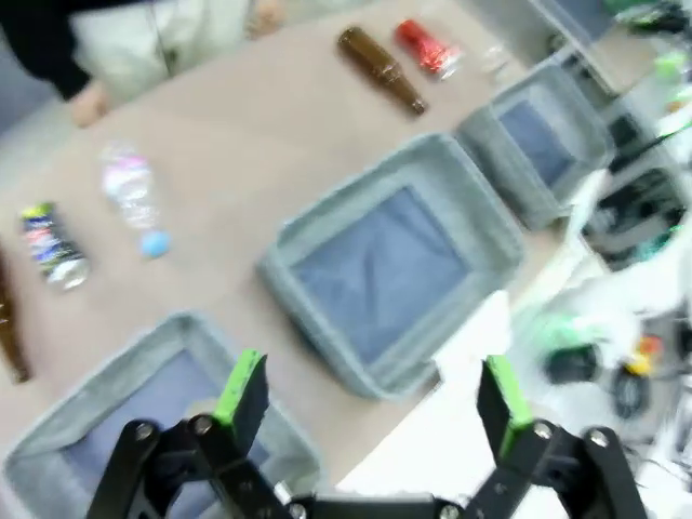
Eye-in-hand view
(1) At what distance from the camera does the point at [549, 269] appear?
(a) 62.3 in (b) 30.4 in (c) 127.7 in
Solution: b
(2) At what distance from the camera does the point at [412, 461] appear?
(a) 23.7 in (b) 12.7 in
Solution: a
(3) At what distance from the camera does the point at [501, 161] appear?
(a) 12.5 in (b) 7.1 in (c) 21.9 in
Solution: c
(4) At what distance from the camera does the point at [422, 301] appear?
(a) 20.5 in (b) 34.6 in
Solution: a
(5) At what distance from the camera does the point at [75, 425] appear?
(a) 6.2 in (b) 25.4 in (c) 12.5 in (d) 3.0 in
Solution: c
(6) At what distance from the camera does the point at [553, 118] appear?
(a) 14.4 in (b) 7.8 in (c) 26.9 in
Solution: c
